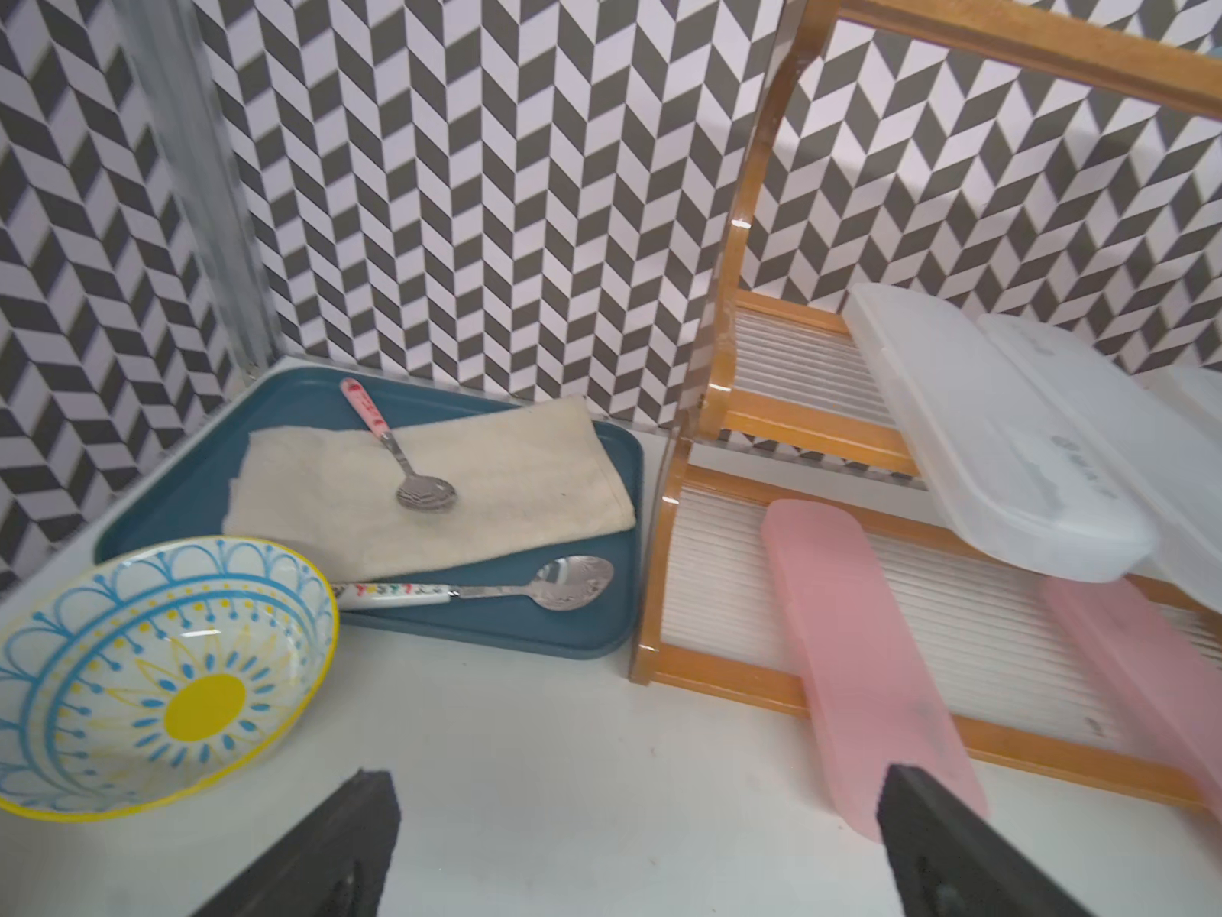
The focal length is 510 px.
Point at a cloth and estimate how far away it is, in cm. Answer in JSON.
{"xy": [525, 466], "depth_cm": 39.1}
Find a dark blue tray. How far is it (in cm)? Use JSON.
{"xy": [179, 507], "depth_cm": 36.5}
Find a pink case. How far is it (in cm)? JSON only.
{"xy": [882, 717], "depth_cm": 29.6}
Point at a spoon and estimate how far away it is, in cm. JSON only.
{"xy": [428, 494], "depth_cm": 35.8}
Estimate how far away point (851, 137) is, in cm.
37.2
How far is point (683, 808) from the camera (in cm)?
26.3
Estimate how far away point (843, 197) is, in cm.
39.3
